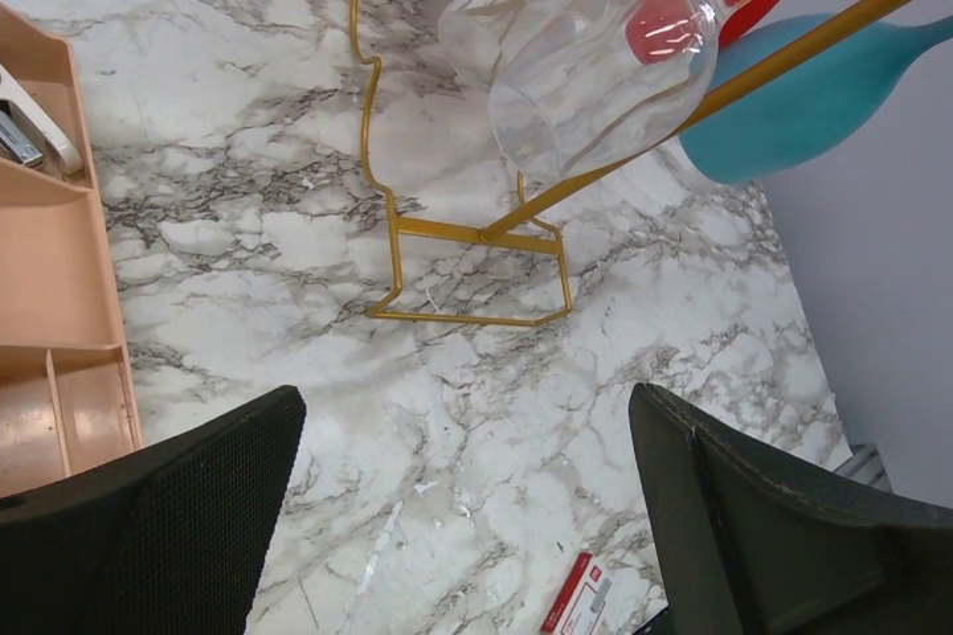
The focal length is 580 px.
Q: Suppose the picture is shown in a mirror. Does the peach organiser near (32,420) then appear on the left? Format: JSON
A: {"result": "no"}
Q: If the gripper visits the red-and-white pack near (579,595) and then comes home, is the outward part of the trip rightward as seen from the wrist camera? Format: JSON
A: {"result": "yes"}
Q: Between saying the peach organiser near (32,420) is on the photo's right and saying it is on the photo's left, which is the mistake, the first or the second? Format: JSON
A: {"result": "the first"}
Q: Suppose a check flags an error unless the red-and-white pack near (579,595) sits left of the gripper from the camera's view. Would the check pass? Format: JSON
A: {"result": "no"}
